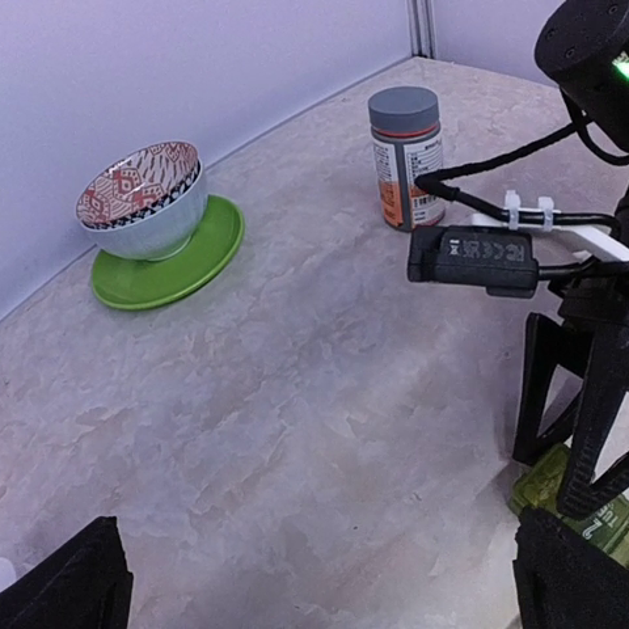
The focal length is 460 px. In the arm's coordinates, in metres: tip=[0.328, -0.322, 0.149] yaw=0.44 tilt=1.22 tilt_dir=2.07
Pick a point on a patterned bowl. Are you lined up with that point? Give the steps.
Patterned bowl: pixel (136, 182)
Where the gripper would land if lowered straight down: (370, 611)
Error right in the image ≈ -0.186 m
Error up in the image ≈ 0.355 m
Image right, in the arm's axes = (cos(yaw), sin(yaw)) = (cos(0.44), sin(0.44)) = (0.905, 0.426)
Image up, in the arm's axes = (-sin(yaw), cos(yaw)) = (-0.426, 0.905)
Move = error right × image right + error up × image up = -0.186 × (0.905, 0.426) + 0.355 × (-0.426, 0.905) = (-0.320, 0.242) m
Target = tip + move = (0.328, -0.322) + (-0.320, 0.242) = (0.008, -0.080) m
Distance to move = √((-0.320)² + 0.242²) = 0.401 m
Lined up (within 0.02 m)? 0.401 ≥ 0.02, so no
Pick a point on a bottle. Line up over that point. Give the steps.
Bottle: pixel (401, 112)
Where the gripper would land if lowered straight down: (370, 611)
Error right in the image ≈ 0.059 m
Error up in the image ≈ 0.274 m
Image right, in the arm's axes = (cos(yaw), sin(yaw)) = (cos(0.44), sin(0.44)) = (0.905, 0.426)
Image up, in the arm's axes = (-sin(yaw), cos(yaw)) = (-0.426, 0.905)
Move = error right × image right + error up × image up = 0.059 × (0.905, 0.426) + 0.274 × (-0.426, 0.905) = (-0.063, 0.273) m
Target = tip + move = (0.328, -0.322) + (-0.063, 0.273) = (0.265, -0.049) m
Distance to move = √((-0.063)² + 0.273²) = 0.280 m
Lined up to begin with (within 0.02 m)? 0.280 ≥ 0.02, so no
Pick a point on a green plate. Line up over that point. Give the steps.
Green plate: pixel (127, 285)
Where the gripper would land if lowered straight down: (370, 611)
Error right in the image ≈ -0.188 m
Error up in the image ≈ 0.260 m
Image right, in the arm's axes = (cos(yaw), sin(yaw)) = (cos(0.44), sin(0.44)) = (0.905, 0.426)
Image up, in the arm's axes = (-sin(yaw), cos(yaw)) = (-0.426, 0.905)
Move = error right × image right + error up × image up = -0.188 × (0.905, 0.426) + 0.260 × (-0.426, 0.905) = (-0.281, 0.155) m
Target = tip + move = (0.328, -0.322) + (-0.281, 0.155) = (0.047, -0.167) m
Distance to move = √((-0.281)² + 0.155²) = 0.321 m
Lined up to begin with (within 0.02 m)? 0.321 ≥ 0.02, so no
